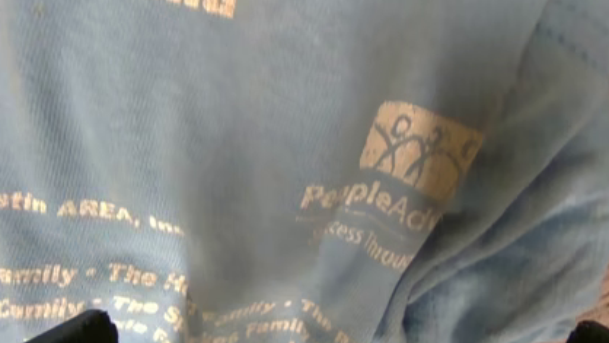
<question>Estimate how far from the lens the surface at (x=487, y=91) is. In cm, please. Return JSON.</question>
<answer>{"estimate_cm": 10.6}</answer>
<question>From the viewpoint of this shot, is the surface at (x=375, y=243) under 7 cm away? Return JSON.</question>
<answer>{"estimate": false}</answer>
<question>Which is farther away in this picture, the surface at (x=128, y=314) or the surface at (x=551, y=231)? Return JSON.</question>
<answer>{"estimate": "surface at (x=128, y=314)"}</answer>
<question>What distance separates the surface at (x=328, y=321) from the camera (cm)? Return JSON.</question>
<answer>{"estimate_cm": 13.1}</answer>
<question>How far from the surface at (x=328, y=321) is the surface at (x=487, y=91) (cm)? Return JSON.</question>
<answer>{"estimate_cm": 7.4}</answer>
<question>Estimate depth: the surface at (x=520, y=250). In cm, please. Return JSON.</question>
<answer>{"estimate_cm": 12.2}</answer>
